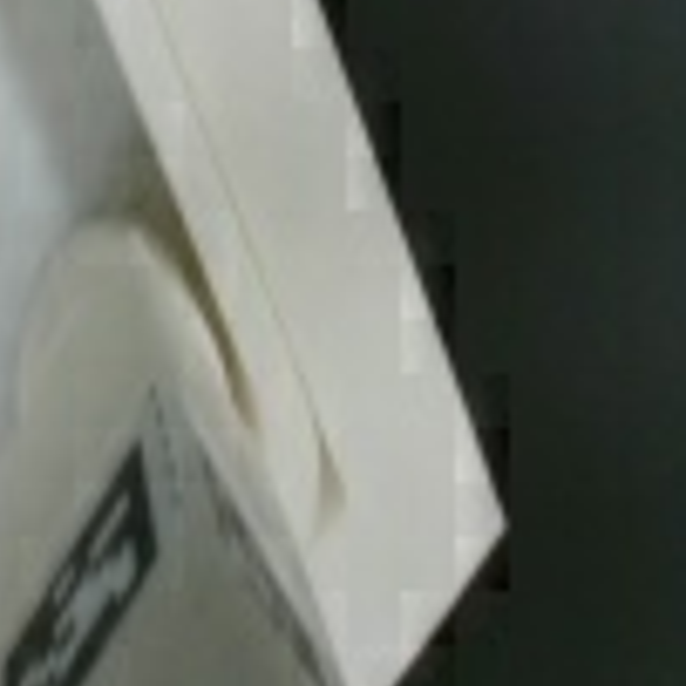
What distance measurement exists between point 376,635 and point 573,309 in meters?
0.061

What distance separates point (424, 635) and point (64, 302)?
0.221 feet

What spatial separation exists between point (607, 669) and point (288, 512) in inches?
3.50

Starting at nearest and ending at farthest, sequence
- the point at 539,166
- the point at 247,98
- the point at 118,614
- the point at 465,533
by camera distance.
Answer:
the point at 118,614, the point at 247,98, the point at 465,533, the point at 539,166

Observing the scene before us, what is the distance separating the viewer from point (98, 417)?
11.9 centimetres

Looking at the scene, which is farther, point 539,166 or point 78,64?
point 539,166

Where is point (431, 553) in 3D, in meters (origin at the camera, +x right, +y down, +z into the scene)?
(0.014, 0.019, 0.183)

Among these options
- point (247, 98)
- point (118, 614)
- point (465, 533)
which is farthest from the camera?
point (465, 533)

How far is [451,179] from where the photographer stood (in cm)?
20.5

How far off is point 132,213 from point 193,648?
0.329ft

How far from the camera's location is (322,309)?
0.171 metres

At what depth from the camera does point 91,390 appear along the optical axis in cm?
12.8

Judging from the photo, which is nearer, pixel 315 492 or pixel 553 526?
pixel 315 492

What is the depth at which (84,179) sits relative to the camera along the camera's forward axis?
18.1 centimetres

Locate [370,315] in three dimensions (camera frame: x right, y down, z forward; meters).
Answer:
(0.004, -0.002, 0.174)

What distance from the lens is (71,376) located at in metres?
0.143

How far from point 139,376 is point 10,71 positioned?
0.075 meters

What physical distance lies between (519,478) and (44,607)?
0.432ft

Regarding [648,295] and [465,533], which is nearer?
[465,533]

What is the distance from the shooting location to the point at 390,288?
17.4cm

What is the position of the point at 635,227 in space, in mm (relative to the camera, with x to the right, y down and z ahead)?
(56, -13, 219)

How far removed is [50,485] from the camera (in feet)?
0.400

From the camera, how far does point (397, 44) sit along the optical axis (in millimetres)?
198
